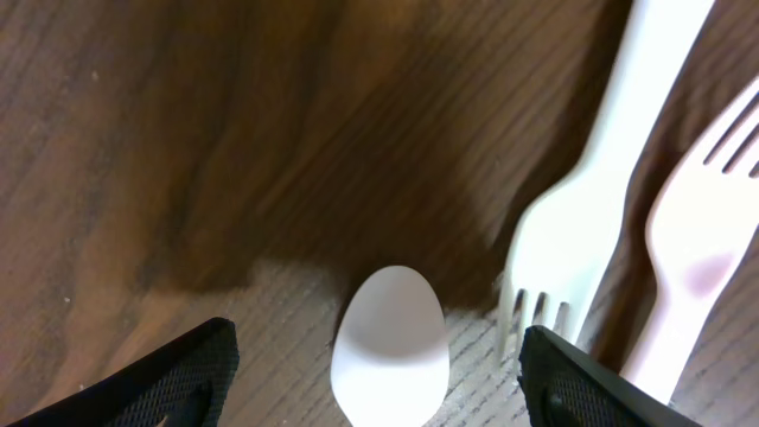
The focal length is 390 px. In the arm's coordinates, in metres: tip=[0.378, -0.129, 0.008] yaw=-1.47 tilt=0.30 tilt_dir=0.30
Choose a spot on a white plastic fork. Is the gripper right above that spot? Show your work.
White plastic fork: pixel (705, 214)
Spot straight below the gripper: (379, 321)
Gap right in the picture ≈ 0.086 m
Gap up in the picture ≈ 0.035 m
Picture right, in the arm's axes = (cos(yaw), sin(yaw)) = (cos(-1.47), sin(-1.47)) = (0.101, -0.995)
Picture up, in the arm's axes = (-sin(yaw), cos(yaw)) = (0.995, 0.101)
Move = gap right × picture right + gap up × picture up = 0.086 × (0.101, -0.995) + 0.035 × (0.995, 0.101) = (0.044, -0.082) m
New position = tip + move = (0.378, -0.129) + (0.044, -0.082) = (0.422, -0.211) m
Length of the move = √(0.044² + (-0.082)²) = 0.093 m
Lined up (within 0.02 m)? 0.093 ≥ 0.02, so no
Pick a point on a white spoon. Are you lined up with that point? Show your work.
White spoon: pixel (391, 365)
Spot straight below the gripper: (379, 321)
Gap right in the picture ≈ 0.005 m
Gap up in the picture ≈ -0.014 m
Picture right, in the arm's axes = (cos(yaw), sin(yaw)) = (cos(-1.47), sin(-1.47)) = (0.101, -0.995)
Picture up, in the arm's axes = (-sin(yaw), cos(yaw)) = (0.995, 0.101)
Move = gap right × picture right + gap up × picture up = 0.005 × (0.101, -0.995) + (-0.014) × (0.995, 0.101) = (-0.013, -0.006) m
New position = tip + move = (0.378, -0.129) + (-0.013, -0.006) = (0.365, -0.135) m
Length of the move = √((-0.013)² + (-0.006)²) = 0.014 m
Lined up (within 0.02 m)? 0.014 < 0.02, so yes
